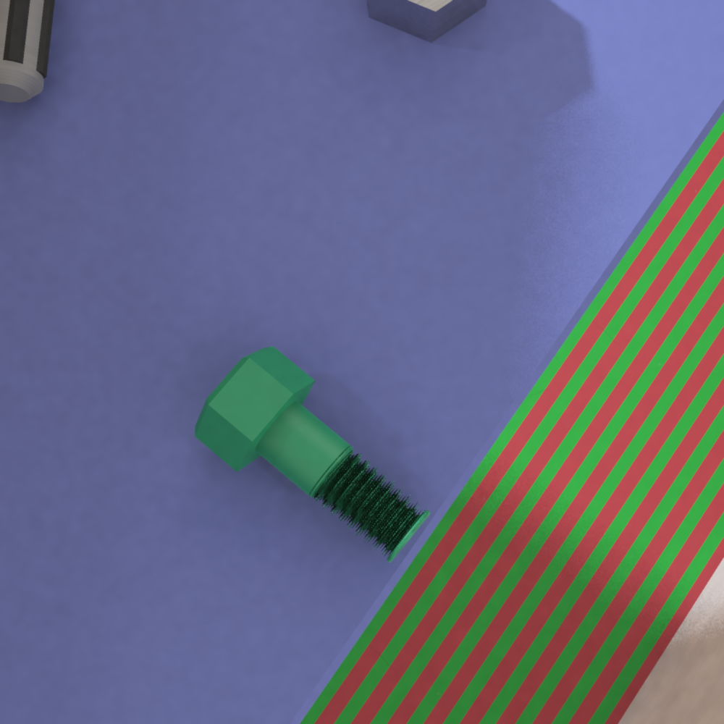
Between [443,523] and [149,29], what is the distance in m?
0.66

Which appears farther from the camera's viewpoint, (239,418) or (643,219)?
(643,219)

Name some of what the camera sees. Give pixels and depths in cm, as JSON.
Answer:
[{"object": "bolt", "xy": [300, 447], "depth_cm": 26.6}]

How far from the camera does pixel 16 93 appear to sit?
0.970ft

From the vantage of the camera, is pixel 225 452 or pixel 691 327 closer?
pixel 225 452

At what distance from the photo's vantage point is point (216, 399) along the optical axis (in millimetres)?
263

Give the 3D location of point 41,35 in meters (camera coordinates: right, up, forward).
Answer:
(-0.083, 0.084, 0.295)

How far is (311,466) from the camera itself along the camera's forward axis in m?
0.27

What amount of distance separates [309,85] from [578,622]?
2.262ft

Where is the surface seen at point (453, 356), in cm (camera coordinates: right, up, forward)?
(2.3, 0.1, 29.1)

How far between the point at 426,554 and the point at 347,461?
665mm

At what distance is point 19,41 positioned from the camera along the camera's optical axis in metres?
0.29

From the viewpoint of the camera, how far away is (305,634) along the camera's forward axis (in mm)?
277

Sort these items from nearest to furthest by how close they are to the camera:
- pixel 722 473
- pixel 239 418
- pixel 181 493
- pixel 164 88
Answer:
pixel 239 418 → pixel 181 493 → pixel 164 88 → pixel 722 473

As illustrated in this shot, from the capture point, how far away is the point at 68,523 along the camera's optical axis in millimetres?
282

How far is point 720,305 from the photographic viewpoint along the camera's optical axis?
0.96 m

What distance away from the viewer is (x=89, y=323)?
293 millimetres

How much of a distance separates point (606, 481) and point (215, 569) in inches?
27.34
